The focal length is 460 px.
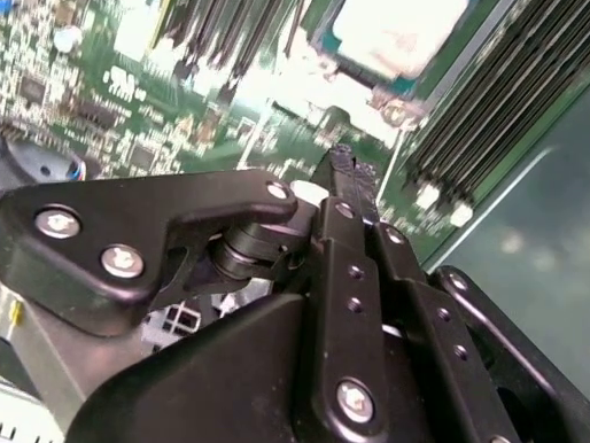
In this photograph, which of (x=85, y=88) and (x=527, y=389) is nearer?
(x=527, y=389)

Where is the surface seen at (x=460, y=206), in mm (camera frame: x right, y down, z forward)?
(80, -8, 219)

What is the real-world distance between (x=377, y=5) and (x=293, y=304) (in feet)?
0.460

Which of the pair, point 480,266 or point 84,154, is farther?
point 84,154

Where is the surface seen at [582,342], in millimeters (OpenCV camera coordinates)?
(95, 40, 148)

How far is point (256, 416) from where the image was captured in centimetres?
6.2

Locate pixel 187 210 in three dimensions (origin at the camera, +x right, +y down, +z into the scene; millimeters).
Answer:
(-21, -2, 91)

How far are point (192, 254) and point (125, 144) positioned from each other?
0.152 meters

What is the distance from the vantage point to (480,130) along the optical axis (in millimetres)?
209

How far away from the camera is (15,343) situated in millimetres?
74

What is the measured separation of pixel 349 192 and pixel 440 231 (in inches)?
4.95

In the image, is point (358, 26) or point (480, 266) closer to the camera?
point (358, 26)

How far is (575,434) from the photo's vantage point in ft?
0.269

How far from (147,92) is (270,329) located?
0.561 feet

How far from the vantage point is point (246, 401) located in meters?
0.063

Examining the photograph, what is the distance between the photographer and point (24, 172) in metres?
0.239

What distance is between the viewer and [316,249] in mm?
102

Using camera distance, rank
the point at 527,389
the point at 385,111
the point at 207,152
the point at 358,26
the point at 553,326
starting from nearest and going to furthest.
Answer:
1. the point at 527,389
2. the point at 553,326
3. the point at 358,26
4. the point at 385,111
5. the point at 207,152

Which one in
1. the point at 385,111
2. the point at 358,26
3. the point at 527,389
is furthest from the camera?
the point at 385,111

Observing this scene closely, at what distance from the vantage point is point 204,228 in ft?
0.316

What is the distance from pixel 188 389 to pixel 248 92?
0.171 metres

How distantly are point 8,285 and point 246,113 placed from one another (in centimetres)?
16.0

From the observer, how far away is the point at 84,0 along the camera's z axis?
0.629 ft
